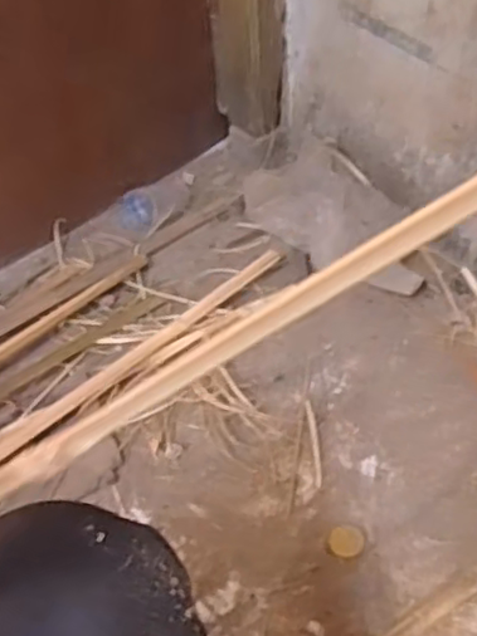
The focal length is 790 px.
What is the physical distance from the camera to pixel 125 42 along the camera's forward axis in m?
1.114

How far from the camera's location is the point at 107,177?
122.3cm

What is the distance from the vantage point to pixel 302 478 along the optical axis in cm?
95.8

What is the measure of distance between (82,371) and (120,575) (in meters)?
0.595

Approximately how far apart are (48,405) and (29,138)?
37.2 cm

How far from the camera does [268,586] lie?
0.880 metres

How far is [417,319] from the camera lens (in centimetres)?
110.5

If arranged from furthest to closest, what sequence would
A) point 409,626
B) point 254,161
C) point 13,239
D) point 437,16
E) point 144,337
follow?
point 254,161 > point 13,239 > point 144,337 > point 437,16 > point 409,626

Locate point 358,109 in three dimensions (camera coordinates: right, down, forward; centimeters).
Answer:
(17.5, -30.4, 116.2)

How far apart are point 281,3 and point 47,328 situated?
22.50 inches

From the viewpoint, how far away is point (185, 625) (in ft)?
1.633

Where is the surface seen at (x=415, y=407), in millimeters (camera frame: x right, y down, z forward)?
(228, 115, 1015)

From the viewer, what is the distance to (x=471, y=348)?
1060 mm

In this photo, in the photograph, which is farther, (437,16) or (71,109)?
(71,109)

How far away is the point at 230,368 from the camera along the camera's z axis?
41.22 inches

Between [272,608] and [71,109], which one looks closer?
[272,608]

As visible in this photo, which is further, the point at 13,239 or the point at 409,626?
the point at 13,239

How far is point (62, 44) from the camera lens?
1.058m

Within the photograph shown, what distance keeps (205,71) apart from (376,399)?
1.948 ft

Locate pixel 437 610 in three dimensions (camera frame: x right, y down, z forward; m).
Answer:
(0.215, 0.316, 0.851)

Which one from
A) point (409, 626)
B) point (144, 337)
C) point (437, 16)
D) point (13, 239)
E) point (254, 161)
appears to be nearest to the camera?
point (409, 626)

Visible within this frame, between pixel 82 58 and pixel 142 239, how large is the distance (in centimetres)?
27.4

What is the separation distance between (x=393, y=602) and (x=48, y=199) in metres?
0.743
